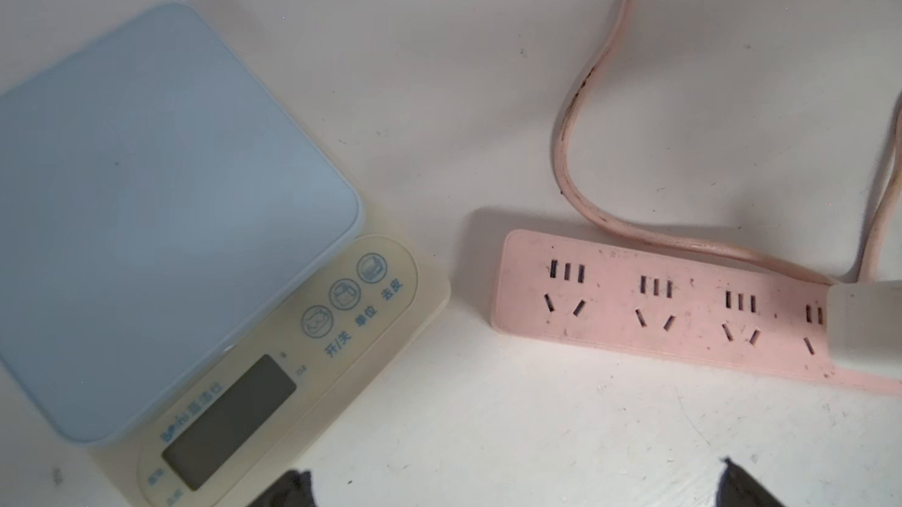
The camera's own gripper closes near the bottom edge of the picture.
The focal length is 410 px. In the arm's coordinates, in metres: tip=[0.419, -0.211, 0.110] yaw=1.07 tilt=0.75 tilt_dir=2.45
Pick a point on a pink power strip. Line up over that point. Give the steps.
Pink power strip: at (583, 294)
Spot straight below the gripper: (467, 431)
Error right in the picture ≈ 0.047 m
Error up in the picture ≈ 0.055 m
Picture right, in the arm's axes = (cos(yaw), sin(yaw)) = (cos(1.07), sin(1.07)) = (0.480, 0.877)
Picture up, in the arm's axes = (-sin(yaw), cos(yaw)) = (-0.877, 0.480)
Move = error right × picture right + error up × picture up = 0.047 × (0.480, 0.877) + 0.055 × (-0.877, 0.480) = (-0.026, 0.068) m
Goal = tip + move = (0.419, -0.211) + (-0.026, 0.068) = (0.393, -0.143) m
Length of the move = √((-0.026)² + 0.068²) = 0.073 m
Lined up already (within 0.02 m)? 0.073 ≥ 0.02, so no
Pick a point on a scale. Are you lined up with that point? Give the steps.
Scale: at (179, 275)
Spot straight below the gripper: (467, 431)
Error right in the picture ≈ -0.112 m
Error up in the picture ≈ 0.057 m
Picture right, in the arm's axes = (cos(yaw), sin(yaw)) = (cos(1.07), sin(1.07)) = (0.480, 0.877)
Picture up, in the arm's axes = (-sin(yaw), cos(yaw)) = (-0.877, 0.480)
Move = error right × picture right + error up × picture up = -0.112 × (0.480, 0.877) + 0.057 × (-0.877, 0.480) = (-0.104, -0.071) m
Goal = tip + move = (0.419, -0.211) + (-0.104, -0.071) = (0.315, -0.282) m
Length of the move = √((-0.104)² + (-0.071)²) = 0.126 m
Lined up (within 0.02 m)? 0.126 ≥ 0.02, so no
